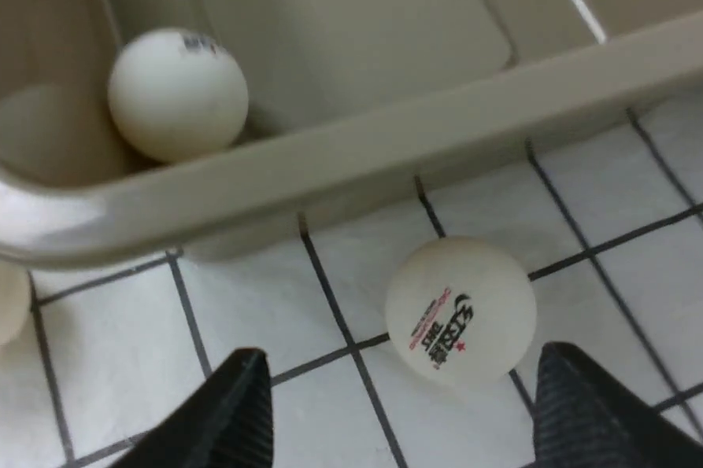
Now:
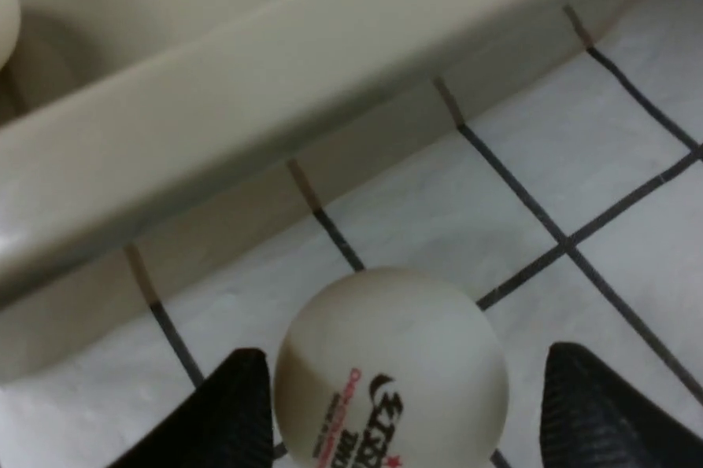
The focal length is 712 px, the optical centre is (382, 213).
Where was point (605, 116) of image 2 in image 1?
[635, 171]
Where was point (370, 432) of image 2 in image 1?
[450, 326]
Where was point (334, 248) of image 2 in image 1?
[429, 221]
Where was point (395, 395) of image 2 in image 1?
[470, 307]
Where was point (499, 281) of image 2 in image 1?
[538, 267]
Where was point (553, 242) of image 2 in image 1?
[580, 249]
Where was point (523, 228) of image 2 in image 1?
[561, 235]
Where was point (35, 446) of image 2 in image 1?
[214, 306]
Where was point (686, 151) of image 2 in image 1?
[687, 207]
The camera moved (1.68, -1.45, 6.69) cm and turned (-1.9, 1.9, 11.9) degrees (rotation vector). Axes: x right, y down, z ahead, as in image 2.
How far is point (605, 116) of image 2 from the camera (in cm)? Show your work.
Same point in image 1: (635, 171)
Lens distortion: small
Without the rotation = (635, 171) rotated by (1.9, -1.9, -11.9) degrees = (593, 99)
Shift in y = 99 − 116 = -17 px
Pixels from centre = 99 − 213 = -114 px
Depth = (focal length × move down − pixels from centre × move ahead) ÷ shift = (712 × (-1.45) − (-114) × 6.69) ÷ (-17) = (-1032.4 − (-762.66)) ÷ (-17) = -269.74 ÷ (-17) = 15.9 cm
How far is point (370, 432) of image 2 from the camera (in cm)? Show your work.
Same point in image 1: (450, 326)
Lens distortion: small
Without the rotation = (450, 326) rotated by (1.9, -1.9, -11.9) degrees = (445, 288)
Shift in y = 288 − 432 = -144 px
Pixels from centre = 288 − 213 = 75 px
Depth = (focal length × move down − pixels from centre × move ahead) ÷ shift = (712 × (-1.45) − 75 × 6.69) ÷ (-144) = (-1032.4 − 501.75) ÷ (-144) = -1534.15 ÷ (-144) = 10.7 cm
